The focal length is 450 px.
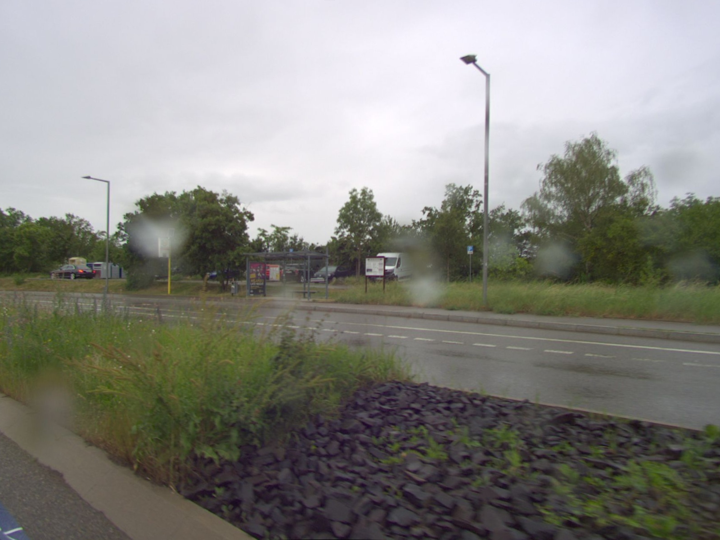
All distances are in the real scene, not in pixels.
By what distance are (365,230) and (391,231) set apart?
335 inches

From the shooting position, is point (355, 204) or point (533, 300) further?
point (355, 204)

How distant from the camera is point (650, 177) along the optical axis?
34.1 m

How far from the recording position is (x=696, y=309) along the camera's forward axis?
12.0 m

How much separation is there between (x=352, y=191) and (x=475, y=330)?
24.9 metres

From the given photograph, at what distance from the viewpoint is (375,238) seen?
117ft

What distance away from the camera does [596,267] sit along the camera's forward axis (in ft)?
119

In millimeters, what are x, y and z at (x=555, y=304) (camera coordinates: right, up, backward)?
(6016, -1033, -14289)

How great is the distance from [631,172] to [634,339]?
98.9 feet

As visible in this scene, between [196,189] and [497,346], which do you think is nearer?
[497,346]

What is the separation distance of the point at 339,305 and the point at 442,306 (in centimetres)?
502

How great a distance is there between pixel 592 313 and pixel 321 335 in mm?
7994

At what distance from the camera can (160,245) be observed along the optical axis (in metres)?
28.0

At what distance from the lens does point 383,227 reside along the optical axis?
117ft

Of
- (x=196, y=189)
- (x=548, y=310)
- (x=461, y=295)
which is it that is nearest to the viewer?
(x=548, y=310)

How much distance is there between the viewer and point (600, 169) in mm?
31808

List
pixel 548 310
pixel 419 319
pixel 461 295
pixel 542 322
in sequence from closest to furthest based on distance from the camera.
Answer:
pixel 542 322 → pixel 548 310 → pixel 419 319 → pixel 461 295

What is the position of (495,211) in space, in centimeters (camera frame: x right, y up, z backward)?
(1755, 735, -5968)

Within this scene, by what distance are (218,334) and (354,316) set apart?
31.5 feet

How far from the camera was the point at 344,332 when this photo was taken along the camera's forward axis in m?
11.9

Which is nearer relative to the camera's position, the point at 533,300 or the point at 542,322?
the point at 542,322

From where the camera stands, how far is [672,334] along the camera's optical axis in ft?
33.7

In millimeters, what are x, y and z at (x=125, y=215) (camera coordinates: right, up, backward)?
(-16692, 3753, -30903)
